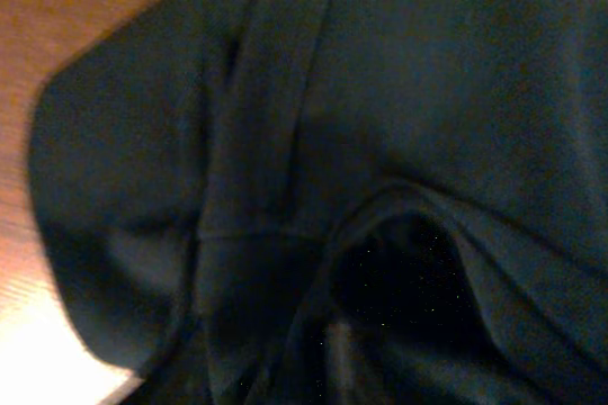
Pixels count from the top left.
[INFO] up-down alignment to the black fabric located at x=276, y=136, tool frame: up 40 mm
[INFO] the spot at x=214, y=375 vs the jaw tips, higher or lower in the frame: lower
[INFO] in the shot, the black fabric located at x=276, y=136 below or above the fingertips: above
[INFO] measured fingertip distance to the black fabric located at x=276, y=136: 59 mm
